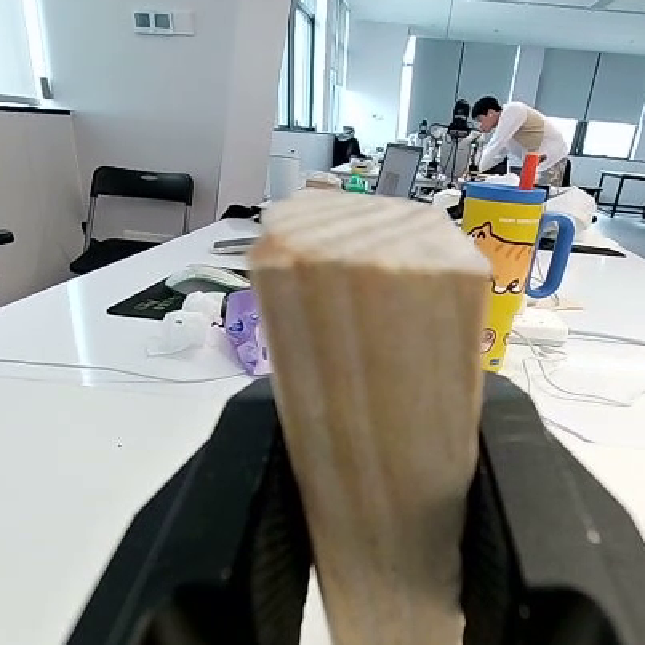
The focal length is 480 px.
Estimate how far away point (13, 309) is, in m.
0.625
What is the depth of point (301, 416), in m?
0.060
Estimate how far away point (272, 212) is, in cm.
6.3
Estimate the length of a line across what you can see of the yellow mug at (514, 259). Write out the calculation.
True size ≈ 19.5 cm
Edges: (503, 360), (522, 190)
Size in the image = √((522 - 503)² + (360 - 190)²) = 171 px
